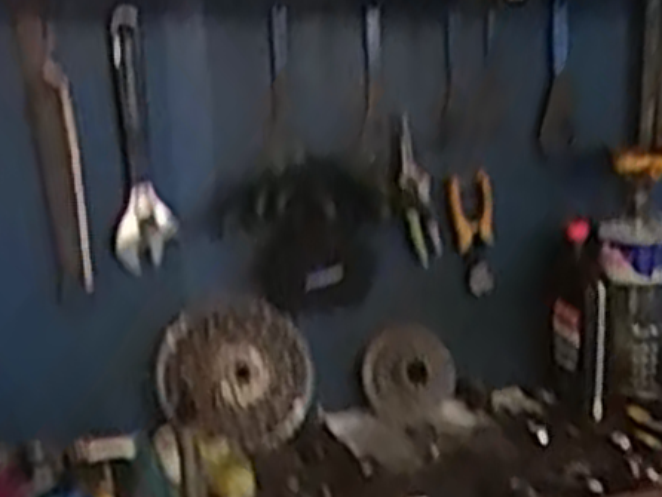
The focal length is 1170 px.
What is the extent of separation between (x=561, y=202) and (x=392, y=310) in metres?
0.272

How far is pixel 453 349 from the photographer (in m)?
1.621

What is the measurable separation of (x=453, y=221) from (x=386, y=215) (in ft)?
0.464

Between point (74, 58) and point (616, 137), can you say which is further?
point (616, 137)

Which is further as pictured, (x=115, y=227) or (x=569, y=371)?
(x=569, y=371)

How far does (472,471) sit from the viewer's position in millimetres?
1419

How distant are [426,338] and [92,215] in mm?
476

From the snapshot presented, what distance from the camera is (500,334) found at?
1.625 metres

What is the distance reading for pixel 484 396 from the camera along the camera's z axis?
1603 mm

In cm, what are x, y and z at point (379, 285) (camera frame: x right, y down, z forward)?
(6.6, 5.0, 159.0)

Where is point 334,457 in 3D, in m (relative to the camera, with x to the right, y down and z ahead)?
(0.005, 0.268, 1.496)

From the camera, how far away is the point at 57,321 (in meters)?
1.415

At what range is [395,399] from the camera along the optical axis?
1568 millimetres

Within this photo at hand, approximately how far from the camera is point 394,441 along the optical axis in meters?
1.515

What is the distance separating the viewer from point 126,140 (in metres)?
1.418

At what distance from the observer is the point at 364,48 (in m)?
1.485

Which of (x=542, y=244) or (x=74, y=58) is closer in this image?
(x=74, y=58)

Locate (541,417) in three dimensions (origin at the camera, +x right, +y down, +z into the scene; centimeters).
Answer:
(28.7, 23.1, 157.8)

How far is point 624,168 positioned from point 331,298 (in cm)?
41.9

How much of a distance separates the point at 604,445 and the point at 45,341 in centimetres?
71.2

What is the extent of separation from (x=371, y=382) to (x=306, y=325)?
0.121 meters
